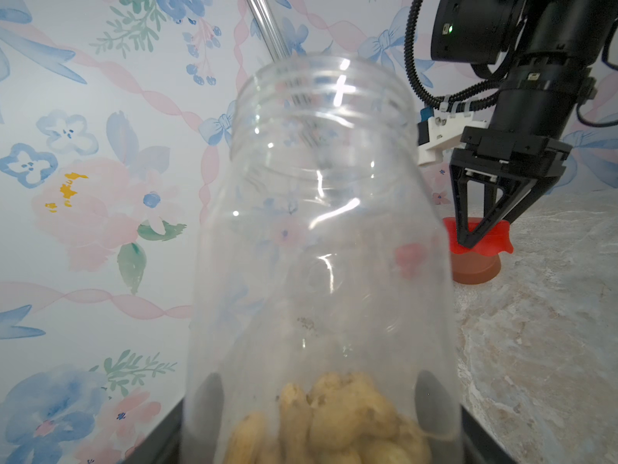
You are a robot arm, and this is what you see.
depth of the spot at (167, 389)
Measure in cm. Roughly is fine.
Roughly 53 centimetres.
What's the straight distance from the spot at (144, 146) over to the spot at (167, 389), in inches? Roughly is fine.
Somewhere around 18 inches.
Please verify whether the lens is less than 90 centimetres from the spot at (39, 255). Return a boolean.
True
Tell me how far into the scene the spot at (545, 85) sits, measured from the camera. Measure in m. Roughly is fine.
Depth: 0.20 metres.
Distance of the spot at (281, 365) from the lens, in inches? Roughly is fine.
Somewhere near 4 inches.
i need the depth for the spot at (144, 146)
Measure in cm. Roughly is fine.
The camera is 52 centimetres from the spot at (144, 146).
